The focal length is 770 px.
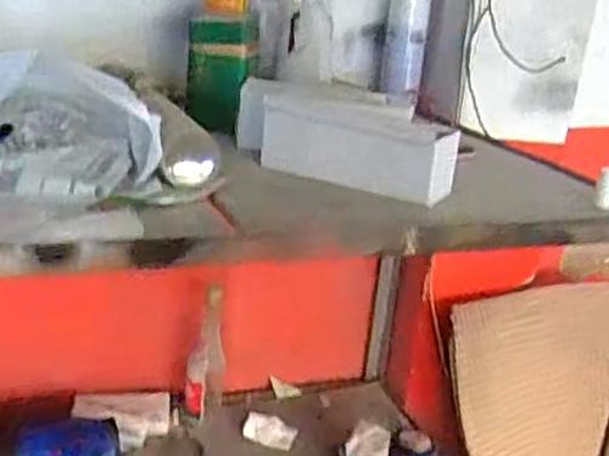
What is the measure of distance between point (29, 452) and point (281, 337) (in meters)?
0.52

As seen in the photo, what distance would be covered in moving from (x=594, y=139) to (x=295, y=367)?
2.307ft

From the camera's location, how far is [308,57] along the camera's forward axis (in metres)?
1.10

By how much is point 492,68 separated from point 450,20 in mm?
149

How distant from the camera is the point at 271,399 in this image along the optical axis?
4.604ft

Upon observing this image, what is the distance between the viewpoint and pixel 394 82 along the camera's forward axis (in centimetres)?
127.3

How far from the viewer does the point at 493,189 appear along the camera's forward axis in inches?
42.12

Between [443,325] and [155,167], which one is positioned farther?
[443,325]

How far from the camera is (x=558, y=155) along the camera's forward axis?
1.43 meters

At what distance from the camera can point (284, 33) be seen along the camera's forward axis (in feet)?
3.80

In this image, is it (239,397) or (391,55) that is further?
(239,397)

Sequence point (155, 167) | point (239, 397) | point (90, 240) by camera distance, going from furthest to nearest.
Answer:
point (239, 397), point (155, 167), point (90, 240)

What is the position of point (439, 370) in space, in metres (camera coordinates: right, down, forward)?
(0.249, 0.263, 1.421)

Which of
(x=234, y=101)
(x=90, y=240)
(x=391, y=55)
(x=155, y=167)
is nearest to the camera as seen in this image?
(x=90, y=240)

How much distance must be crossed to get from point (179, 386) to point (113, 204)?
735mm

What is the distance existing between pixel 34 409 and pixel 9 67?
0.67 m

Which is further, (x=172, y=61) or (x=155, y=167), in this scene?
(x=172, y=61)

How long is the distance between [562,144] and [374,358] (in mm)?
539

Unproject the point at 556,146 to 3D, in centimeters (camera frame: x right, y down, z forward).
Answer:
(46.3, -15.0, 141.8)

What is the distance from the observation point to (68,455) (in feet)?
3.84

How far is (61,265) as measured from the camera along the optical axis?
0.61m

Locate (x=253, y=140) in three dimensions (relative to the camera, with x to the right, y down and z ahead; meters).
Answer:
(-0.063, -0.109, 0.963)

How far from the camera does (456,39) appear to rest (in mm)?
1266
